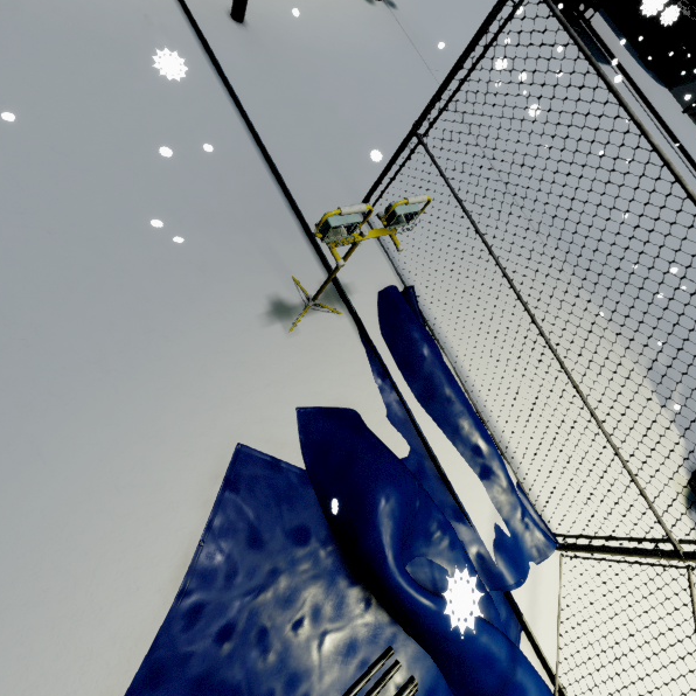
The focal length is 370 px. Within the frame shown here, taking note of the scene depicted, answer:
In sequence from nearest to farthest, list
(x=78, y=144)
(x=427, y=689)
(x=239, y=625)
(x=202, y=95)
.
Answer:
(x=239, y=625)
(x=427, y=689)
(x=78, y=144)
(x=202, y=95)

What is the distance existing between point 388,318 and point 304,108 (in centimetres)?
368

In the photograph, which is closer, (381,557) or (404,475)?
(381,557)

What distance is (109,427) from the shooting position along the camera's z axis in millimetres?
3282

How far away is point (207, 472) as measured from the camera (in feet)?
11.4

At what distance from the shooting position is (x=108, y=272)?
3.74m

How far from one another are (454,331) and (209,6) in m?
6.19

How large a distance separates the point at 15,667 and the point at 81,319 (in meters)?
2.55

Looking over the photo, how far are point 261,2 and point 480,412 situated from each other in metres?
7.59

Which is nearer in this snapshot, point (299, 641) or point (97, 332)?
point (299, 641)

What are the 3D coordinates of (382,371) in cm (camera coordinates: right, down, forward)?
(43, 29, 466)

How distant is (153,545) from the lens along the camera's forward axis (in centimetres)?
312

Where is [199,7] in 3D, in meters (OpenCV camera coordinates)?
(-2.23, -5.11, 5.53)

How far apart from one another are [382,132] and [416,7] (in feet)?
20.8

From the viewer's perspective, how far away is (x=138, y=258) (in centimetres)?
392

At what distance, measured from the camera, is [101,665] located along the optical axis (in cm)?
275

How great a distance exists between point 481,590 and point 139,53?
7.80m

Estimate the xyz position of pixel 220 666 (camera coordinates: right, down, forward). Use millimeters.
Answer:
(-992, 2475, 3002)

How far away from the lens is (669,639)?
4.99 meters

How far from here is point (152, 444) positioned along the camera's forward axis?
3.37 m

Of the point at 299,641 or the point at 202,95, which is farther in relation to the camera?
the point at 202,95

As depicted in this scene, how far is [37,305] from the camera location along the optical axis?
3.37 meters

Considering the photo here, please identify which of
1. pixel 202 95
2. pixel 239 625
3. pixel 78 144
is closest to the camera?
pixel 239 625
